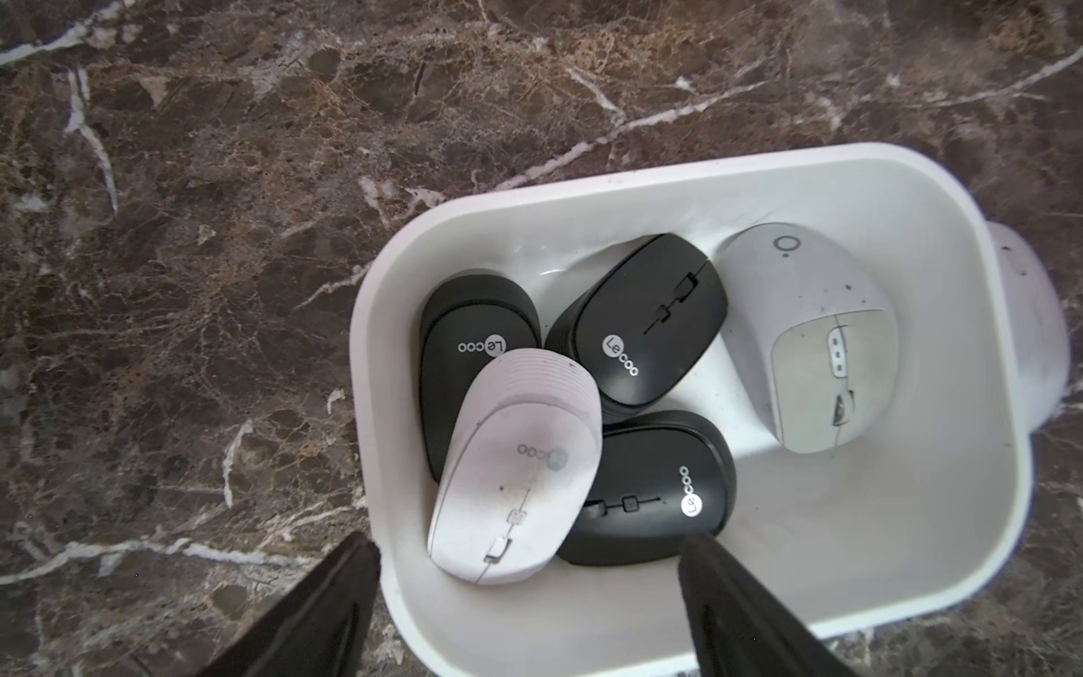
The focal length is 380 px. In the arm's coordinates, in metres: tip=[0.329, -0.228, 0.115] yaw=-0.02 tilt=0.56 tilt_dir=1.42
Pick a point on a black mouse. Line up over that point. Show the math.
Black mouse: at (637, 330)
Going straight down, the gripper lands at: (520, 494)
Gap right in the image ≈ 0.053 m
Gap up in the image ≈ 0.059 m
Image right, in the arm's axes = (cos(yaw), sin(yaw)) = (cos(-0.02), sin(-0.02)) = (1.000, -0.020)
Image up, in the arm's axes = (-sin(yaw), cos(yaw)) = (0.020, 1.000)
Move = gap right * image right + gap up * image up = 0.053 * (1.000, -0.020) + 0.059 * (0.020, 1.000) = (0.054, 0.058) m
New position = tip + move = (0.329, -0.228) + (0.054, 0.058) = (0.383, -0.170) m
Length of the move = sqrt(0.054^2 + 0.058^2) = 0.079 m
Lined up before the move (within 0.02 m)? 0.079 >= 0.02, so no
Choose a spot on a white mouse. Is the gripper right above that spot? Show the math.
White mouse: at (524, 449)
Going straight down, the gripper lands at: (520, 494)
Gap right in the image ≈ 0.001 m
Gap up in the image ≈ 0.016 m
Image right, in the arm's axes = (cos(yaw), sin(yaw)) = (cos(-0.02), sin(-0.02)) = (1.000, -0.020)
Image up, in the arm's axes = (-sin(yaw), cos(yaw)) = (0.020, 1.000)
Move = gap right * image right + gap up * image up = 0.001 * (1.000, -0.020) + 0.016 * (0.020, 1.000) = (0.001, 0.016) m
New position = tip + move = (0.329, -0.228) + (0.001, 0.016) = (0.330, -0.212) m
Length of the move = sqrt(0.001^2 + 0.016^2) = 0.016 m
Lined up (within 0.02 m)? 0.016 < 0.02, so yes
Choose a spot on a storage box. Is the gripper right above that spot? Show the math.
Storage box: at (877, 527)
Going straight down, the gripper lands at: (520, 494)
Gap right in the image ≈ 0.165 m
Gap up in the image ≈ -0.026 m
Image right, in the arm's axes = (cos(yaw), sin(yaw)) = (cos(-0.02), sin(-0.02)) = (1.000, -0.020)
Image up, in the arm's axes = (-sin(yaw), cos(yaw)) = (0.020, 1.000)
Move = gap right * image right + gap up * image up = 0.165 * (1.000, -0.020) + (-0.026) * (0.020, 1.000) = (0.164, -0.029) m
New position = tip + move = (0.329, -0.228) + (0.164, -0.029) = (0.493, -0.257) m
Length of the move = sqrt(0.164^2 + (-0.029)^2) = 0.167 m
Lined up (within 0.02 m)? 0.167 >= 0.02, so no
